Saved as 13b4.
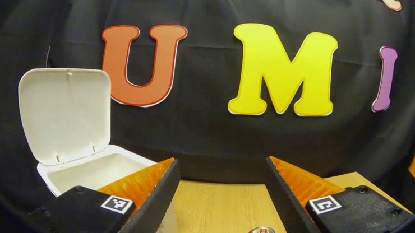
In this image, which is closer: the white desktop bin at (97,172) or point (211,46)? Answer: white desktop bin at (97,172)
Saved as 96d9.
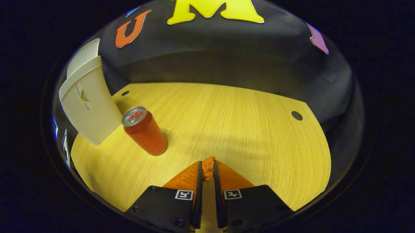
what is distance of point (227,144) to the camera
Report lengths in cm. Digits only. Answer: 22.3
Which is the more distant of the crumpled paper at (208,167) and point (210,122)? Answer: point (210,122)
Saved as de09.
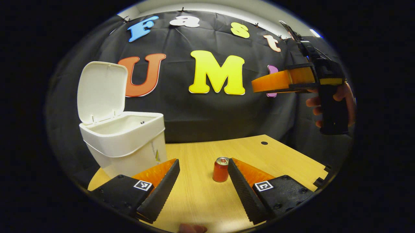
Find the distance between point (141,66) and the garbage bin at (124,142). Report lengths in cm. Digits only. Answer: 54.5
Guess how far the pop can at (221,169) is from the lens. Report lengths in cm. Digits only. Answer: 30.7
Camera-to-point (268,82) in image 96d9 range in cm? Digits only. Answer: 35.0
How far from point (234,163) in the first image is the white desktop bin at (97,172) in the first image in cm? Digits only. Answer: 41.2
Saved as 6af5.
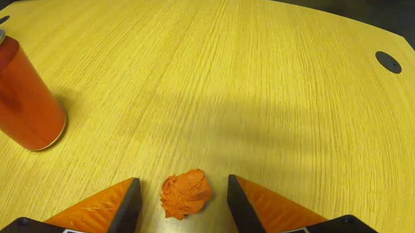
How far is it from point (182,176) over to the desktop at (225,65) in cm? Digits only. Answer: 14.1
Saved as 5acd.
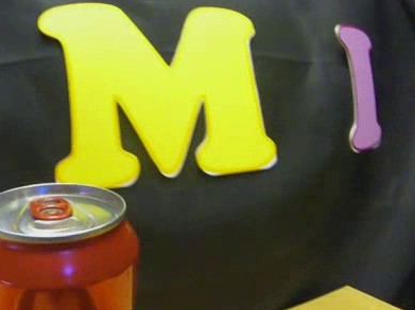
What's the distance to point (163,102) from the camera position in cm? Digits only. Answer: 47.5
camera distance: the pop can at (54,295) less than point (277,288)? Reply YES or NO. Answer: YES.
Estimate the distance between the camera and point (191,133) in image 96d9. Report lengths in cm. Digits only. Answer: 24.4
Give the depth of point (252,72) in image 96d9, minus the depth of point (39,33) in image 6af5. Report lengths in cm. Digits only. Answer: 7.9
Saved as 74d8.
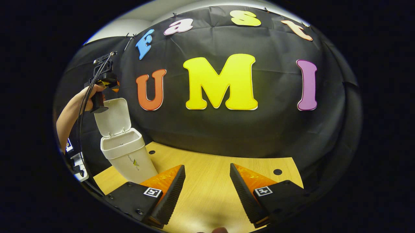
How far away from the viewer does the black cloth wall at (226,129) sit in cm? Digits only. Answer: 50.4
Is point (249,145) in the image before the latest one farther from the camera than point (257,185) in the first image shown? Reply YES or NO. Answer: NO.
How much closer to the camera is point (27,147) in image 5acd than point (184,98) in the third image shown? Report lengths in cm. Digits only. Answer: 13.9
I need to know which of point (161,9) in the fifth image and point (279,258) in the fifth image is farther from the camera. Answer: point (279,258) in the fifth image
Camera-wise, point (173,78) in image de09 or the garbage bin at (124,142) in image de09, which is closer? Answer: garbage bin at (124,142) in image de09
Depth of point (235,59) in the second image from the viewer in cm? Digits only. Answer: 30.0
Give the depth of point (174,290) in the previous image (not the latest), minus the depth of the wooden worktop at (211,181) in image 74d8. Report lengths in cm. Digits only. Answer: 8.5
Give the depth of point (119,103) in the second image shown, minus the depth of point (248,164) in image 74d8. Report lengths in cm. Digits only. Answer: -16.6
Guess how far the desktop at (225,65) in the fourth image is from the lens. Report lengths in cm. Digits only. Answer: 22.5
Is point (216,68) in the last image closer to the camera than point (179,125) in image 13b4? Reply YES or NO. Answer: YES.
